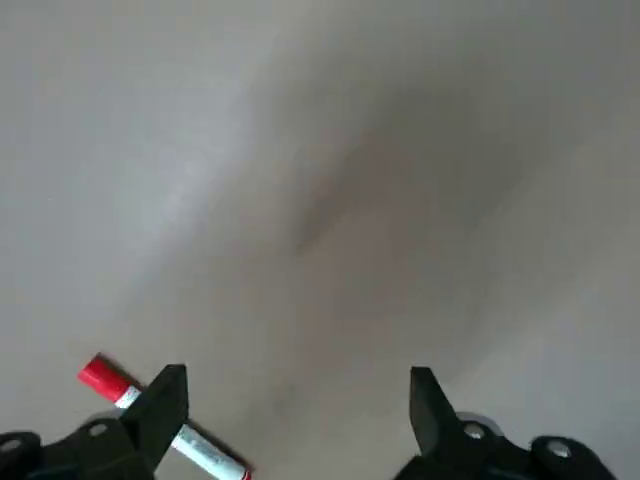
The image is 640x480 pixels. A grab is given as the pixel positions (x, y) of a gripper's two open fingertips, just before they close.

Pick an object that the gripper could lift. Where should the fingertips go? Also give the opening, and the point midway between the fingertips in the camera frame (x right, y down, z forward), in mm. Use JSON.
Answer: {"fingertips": [[57, 353], [155, 401]], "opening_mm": 70, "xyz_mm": [-143, 88, 257]}

